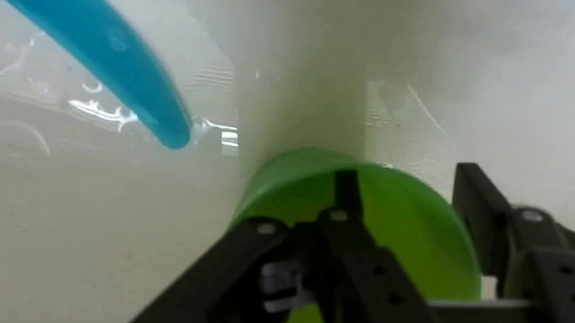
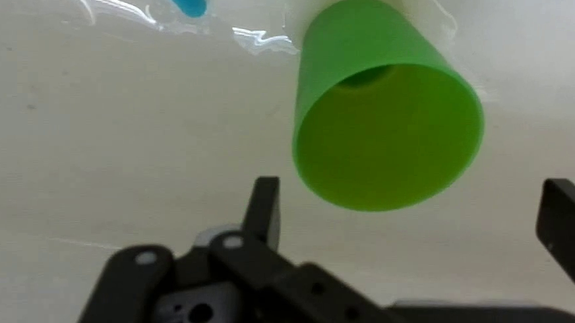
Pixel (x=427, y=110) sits 0.221 metres from the camera.
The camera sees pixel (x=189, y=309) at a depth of 0.115 metres.
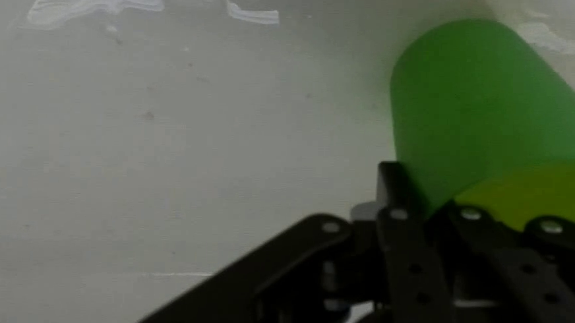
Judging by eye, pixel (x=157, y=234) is 0.256 metres from the camera.
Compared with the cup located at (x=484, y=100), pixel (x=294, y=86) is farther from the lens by 0.062 metres.
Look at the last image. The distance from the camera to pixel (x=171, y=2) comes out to 0.177 metres.
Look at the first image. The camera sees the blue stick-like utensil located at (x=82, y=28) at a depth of 0.172 metres.
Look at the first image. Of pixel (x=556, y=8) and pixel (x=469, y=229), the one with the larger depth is pixel (x=556, y=8).
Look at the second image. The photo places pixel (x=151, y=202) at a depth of 0.317 metres.
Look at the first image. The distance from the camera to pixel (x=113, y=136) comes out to 0.198 metres.
